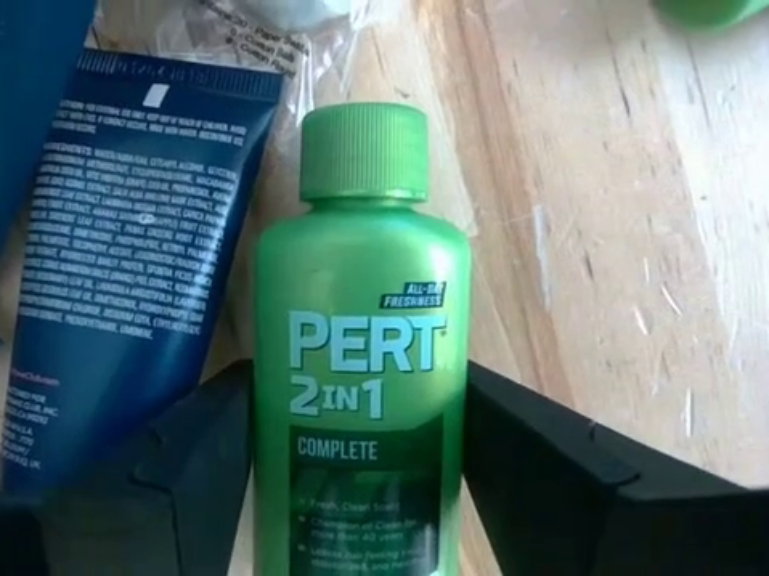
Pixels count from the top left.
Q: If the green PERT bottle @ (360,321) and the navy tube were packed into a tray keeping their left-to-right order from the photo, which end would the navy tube go in, right or left?
A: Left
Q: The green PERT bottle @ (360,321) is not as close as the navy tube to which side edge of the photo, right or left?
A: Left
